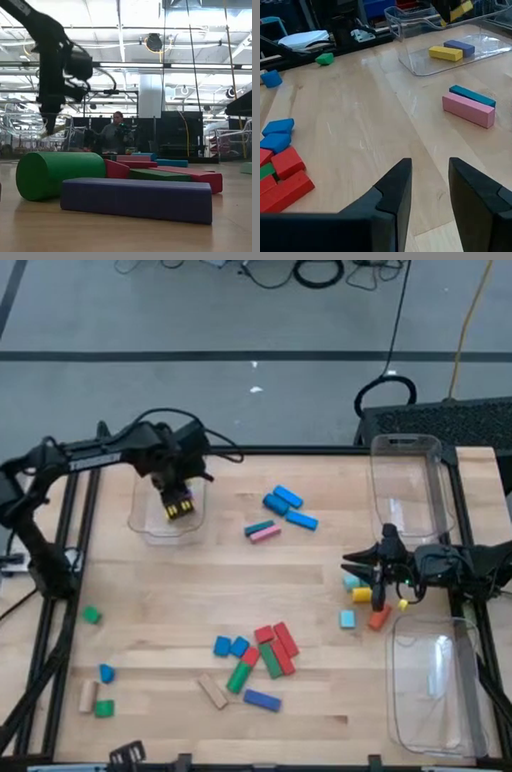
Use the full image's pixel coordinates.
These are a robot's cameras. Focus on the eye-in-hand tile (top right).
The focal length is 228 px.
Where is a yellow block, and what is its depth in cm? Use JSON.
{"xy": [445, 52], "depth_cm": 46.3}
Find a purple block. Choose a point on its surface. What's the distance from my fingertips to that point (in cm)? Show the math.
Where the fingertips would meet: at (431, 165), depth ≈ 10.9 cm
Purple block: at (460, 47), depth ≈ 46.7 cm
Ahead = object depth - fingertip depth = 46.7 - 10.9 = 35.8 cm
Right of the fingertips ≈ 9.5 cm
Down from the fingertips ≈ -18.2 cm
Distance = √(ahead² + right² + down²) = √(35.8² + 9.5² + (-18.2)²) = 41.3 cm
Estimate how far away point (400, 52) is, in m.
0.47
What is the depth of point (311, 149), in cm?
31.4
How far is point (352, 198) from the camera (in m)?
0.24
